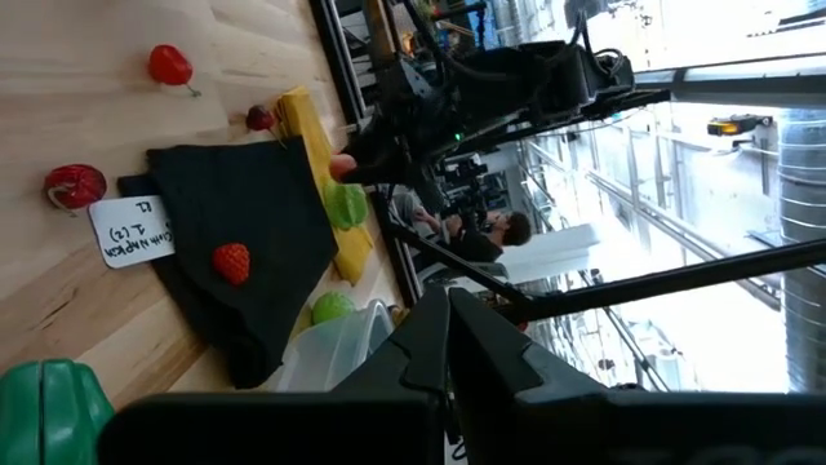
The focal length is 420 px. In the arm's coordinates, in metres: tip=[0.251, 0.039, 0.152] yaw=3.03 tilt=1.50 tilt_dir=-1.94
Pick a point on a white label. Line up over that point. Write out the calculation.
White label: at (133, 235)
Spot straight below the gripper: (15, 402)
Gap right in the picture ≈ 0.001 m
Gap up in the picture ≈ 0.105 m
Picture right, in the arm's axes = (cos(yaw), sin(yaw)) = (cos(3.03), sin(3.03)) = (-0.994, 0.111)
Picture up, in the arm's axes = (-sin(yaw), cos(yaw)) = (-0.111, -0.994)
Move = gap right * picture right + gap up * picture up = 0.001 * (-0.994, 0.111) + 0.105 * (-0.111, -0.994) = (-0.013, -0.104) m
Goal = tip + move = (0.251, 0.039) + (-0.013, -0.104) = (0.238, -0.065) m
Length of the move = sqrt((-0.013)^2 + (-0.104)^2) = 0.105 m
Already lined up (within 0.02 m)? 0.105 >= 0.02, so no
